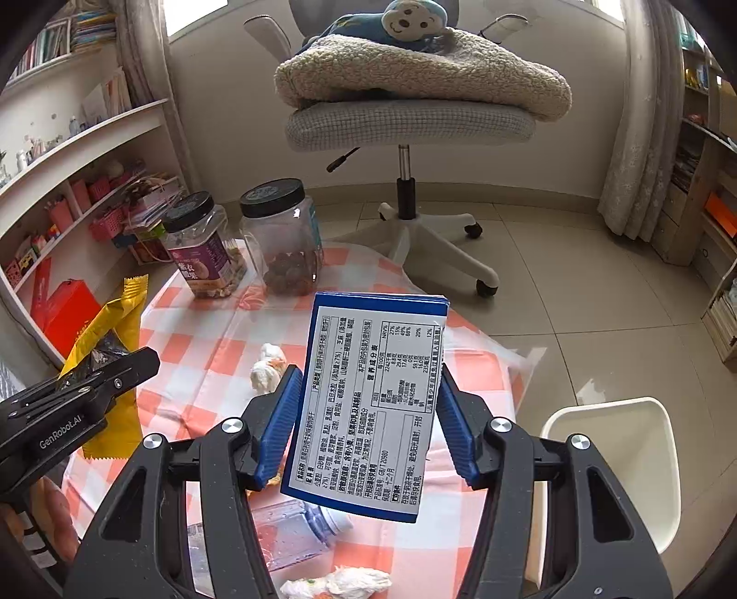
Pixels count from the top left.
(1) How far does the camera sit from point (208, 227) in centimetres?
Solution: Somewhere near 37.4 cm.
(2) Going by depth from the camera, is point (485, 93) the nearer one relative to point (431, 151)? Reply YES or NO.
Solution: YES
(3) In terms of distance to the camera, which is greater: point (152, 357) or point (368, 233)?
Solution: That's point (368, 233).
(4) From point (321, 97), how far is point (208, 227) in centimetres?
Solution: Somewhere around 28.4 cm.
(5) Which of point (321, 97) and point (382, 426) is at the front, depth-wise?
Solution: Point (382, 426).
